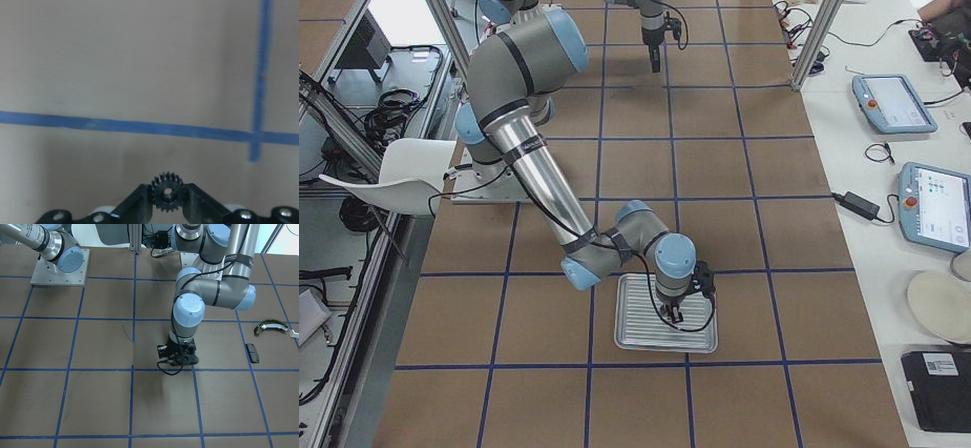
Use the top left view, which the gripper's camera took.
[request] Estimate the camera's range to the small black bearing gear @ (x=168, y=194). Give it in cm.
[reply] It's about 13.5cm away.
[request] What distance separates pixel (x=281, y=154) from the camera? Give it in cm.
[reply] Its depth is about 20.0cm.
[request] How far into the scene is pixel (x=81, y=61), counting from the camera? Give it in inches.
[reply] 7.4in.
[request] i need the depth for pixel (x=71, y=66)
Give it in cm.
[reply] 18.7cm.
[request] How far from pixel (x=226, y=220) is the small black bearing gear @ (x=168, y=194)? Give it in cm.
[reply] Approximately 4.0cm.
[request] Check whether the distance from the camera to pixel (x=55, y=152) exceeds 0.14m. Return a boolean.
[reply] True
